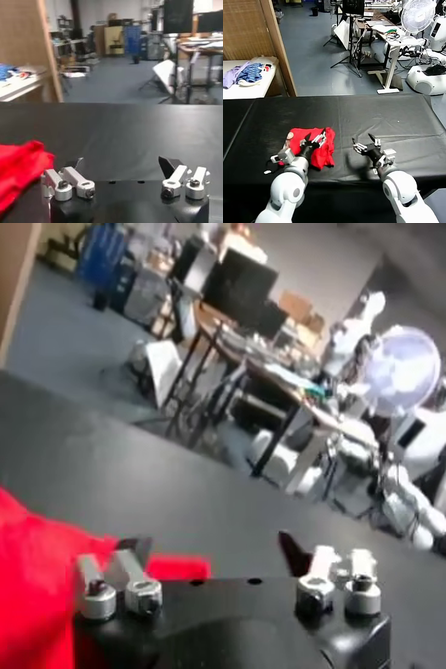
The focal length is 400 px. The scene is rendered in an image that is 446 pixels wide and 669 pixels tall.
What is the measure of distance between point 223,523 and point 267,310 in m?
3.733

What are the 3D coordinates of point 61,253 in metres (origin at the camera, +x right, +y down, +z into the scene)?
(-2.627, -3.110, 6.299)

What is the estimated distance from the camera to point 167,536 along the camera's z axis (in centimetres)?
40.5

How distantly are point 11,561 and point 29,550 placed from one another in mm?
12

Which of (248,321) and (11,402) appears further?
(248,321)

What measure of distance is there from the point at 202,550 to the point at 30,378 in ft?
8.127

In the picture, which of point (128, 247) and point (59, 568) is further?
point (128, 247)

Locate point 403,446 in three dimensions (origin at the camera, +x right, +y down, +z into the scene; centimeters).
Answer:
(86.1, 0.3, 195.4)

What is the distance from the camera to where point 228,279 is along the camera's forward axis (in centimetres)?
209.1

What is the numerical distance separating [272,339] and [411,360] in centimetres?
257.9

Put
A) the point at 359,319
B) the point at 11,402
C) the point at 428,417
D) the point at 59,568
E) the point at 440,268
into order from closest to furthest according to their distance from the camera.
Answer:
1. the point at 59,568
2. the point at 11,402
3. the point at 428,417
4. the point at 359,319
5. the point at 440,268

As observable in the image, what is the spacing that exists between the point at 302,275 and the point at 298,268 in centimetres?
13.4

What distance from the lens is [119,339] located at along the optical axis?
4462mm

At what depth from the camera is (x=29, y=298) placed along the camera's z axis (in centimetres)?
408.0

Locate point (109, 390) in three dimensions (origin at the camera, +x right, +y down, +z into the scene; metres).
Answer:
(-0.863, -0.418, 2.984)

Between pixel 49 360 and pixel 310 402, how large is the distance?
6.876 ft

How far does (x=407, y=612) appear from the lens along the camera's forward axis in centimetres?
53.3

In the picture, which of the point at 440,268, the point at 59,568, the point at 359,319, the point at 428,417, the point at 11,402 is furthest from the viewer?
the point at 440,268

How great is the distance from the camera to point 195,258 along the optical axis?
9.016ft

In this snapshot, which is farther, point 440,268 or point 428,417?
point 440,268

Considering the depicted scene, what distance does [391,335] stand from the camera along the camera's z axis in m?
1.609

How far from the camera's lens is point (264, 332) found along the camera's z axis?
398.3 centimetres

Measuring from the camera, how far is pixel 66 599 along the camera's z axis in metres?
0.226
